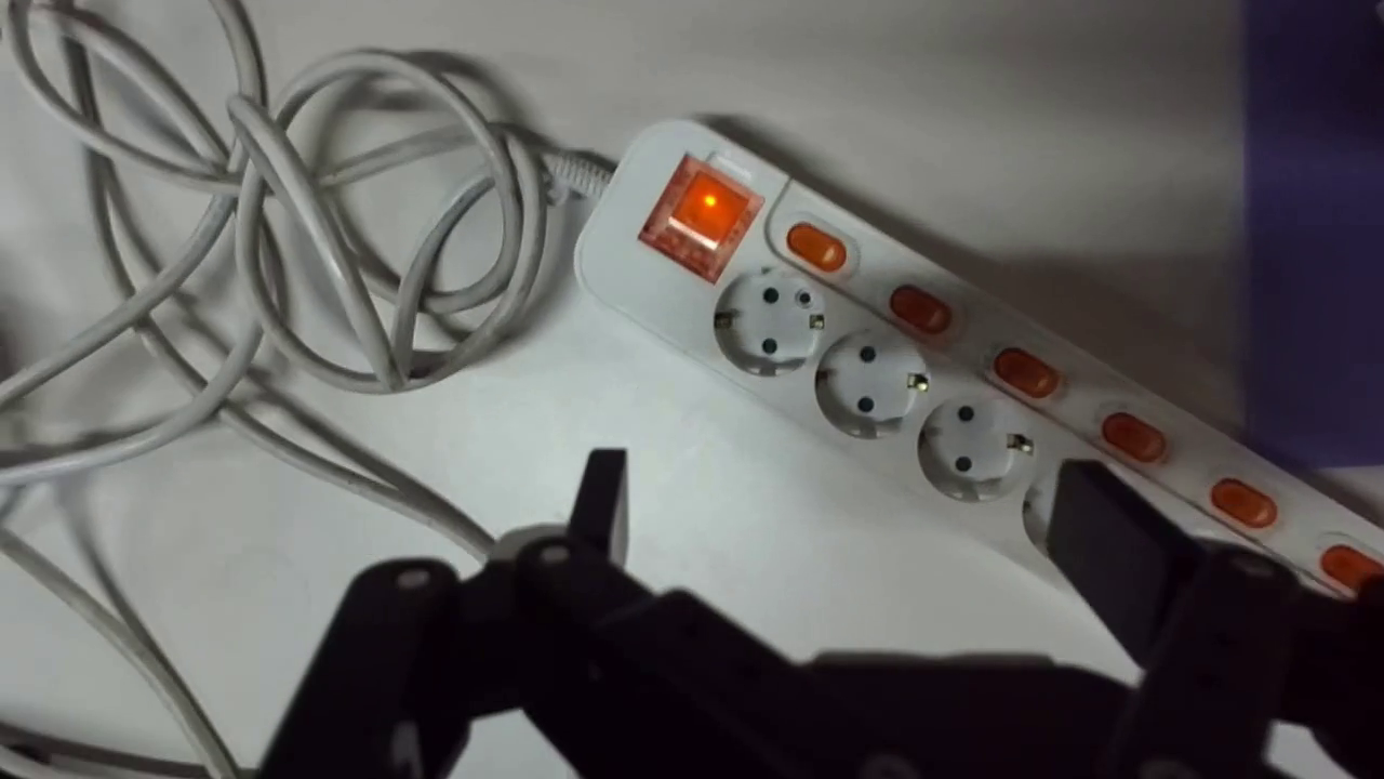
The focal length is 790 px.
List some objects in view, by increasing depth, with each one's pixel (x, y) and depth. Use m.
- white power strip: [931, 383]; 0.274 m
- white cable: [411, 335]; 0.318 m

